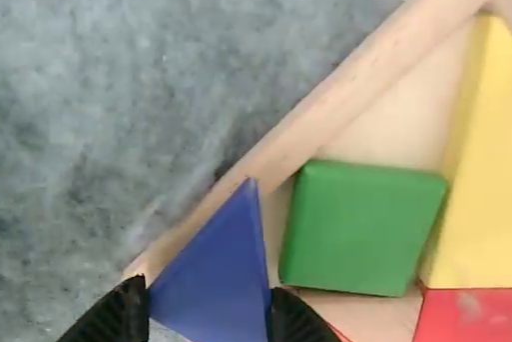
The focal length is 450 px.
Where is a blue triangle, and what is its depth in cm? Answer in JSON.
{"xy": [216, 275], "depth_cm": 11.5}
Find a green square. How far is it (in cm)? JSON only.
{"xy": [359, 226], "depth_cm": 11.7}
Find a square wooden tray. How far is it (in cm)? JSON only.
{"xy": [345, 95], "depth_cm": 10.4}
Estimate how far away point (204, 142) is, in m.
0.12
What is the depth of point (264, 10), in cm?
10.3
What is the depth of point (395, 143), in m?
0.11
